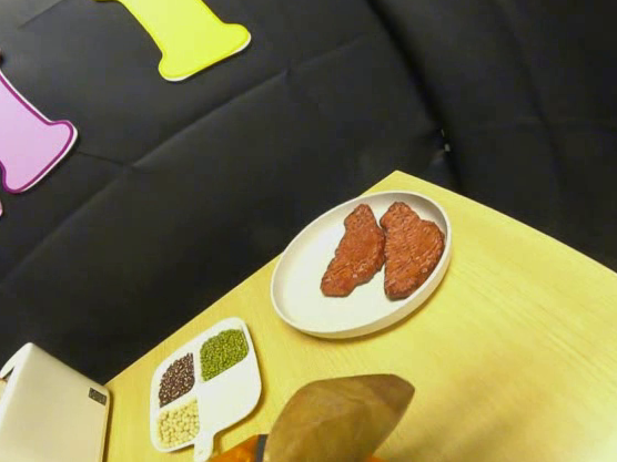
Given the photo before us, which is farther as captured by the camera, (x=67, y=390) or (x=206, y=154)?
(x=206, y=154)

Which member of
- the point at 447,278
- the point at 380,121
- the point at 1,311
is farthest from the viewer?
the point at 380,121

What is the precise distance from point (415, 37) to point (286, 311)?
2.111ft

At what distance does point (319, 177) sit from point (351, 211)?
21.9 centimetres

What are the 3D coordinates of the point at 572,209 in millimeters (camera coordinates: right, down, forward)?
(561, -77, 604)

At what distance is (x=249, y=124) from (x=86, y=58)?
311mm

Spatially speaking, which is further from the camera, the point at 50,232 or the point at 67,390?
the point at 50,232

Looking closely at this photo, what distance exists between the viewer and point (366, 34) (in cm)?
62.0

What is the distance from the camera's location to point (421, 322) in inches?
11.00

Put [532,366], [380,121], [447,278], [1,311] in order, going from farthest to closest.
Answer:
[380,121] > [1,311] > [447,278] > [532,366]

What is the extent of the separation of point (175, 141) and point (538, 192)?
708mm

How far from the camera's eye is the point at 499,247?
0.975ft

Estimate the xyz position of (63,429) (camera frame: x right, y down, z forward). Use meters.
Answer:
(-0.298, 0.261, 0.288)

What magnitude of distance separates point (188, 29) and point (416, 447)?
67.7cm

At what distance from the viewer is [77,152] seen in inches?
17.59

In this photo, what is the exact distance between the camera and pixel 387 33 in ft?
2.089

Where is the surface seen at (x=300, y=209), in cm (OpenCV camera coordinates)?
(-1.4, -4.3, 64.0)

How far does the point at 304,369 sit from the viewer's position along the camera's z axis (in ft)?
0.984

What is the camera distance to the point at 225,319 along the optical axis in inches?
15.97

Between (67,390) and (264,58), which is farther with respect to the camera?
(264,58)

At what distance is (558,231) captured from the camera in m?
0.656

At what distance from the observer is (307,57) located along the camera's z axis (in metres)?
0.580

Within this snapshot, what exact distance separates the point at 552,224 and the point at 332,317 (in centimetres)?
63.6
